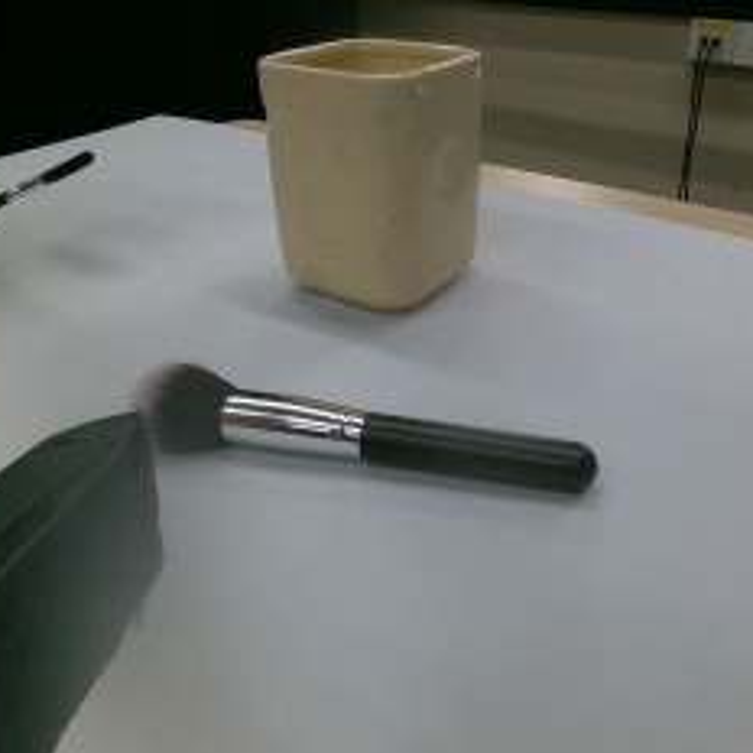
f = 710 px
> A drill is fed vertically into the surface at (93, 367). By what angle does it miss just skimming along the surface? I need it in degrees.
90
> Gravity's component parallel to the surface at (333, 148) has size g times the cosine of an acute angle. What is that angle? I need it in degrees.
2
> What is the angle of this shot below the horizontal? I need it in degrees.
34
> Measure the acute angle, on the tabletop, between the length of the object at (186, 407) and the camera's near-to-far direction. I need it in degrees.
74
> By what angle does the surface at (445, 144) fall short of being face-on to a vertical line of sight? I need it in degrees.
89
